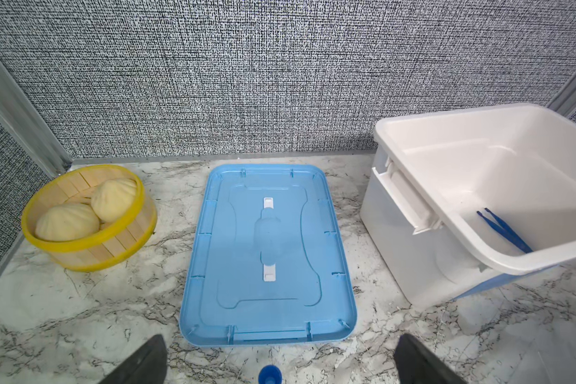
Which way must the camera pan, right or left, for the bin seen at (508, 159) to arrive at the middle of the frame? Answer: right
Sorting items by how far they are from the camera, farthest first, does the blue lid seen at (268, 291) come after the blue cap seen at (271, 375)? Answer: no
